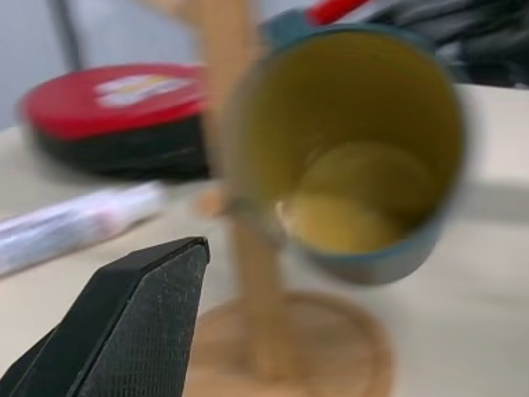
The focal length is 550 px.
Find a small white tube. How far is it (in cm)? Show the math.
Position in the image: (25, 241)
Endpoints: (56, 206), (71, 251)
Size in the image = √((71 − 56)² + (251 − 206)²) = 47 px
True size ≈ 3.5 cm
Distance from the camera = focal length × true size ÷ size in the image = 550 × 3.5 ÷ 47 = 41.0 cm
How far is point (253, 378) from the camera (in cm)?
28.0
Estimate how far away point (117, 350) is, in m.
0.066
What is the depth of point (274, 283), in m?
0.256
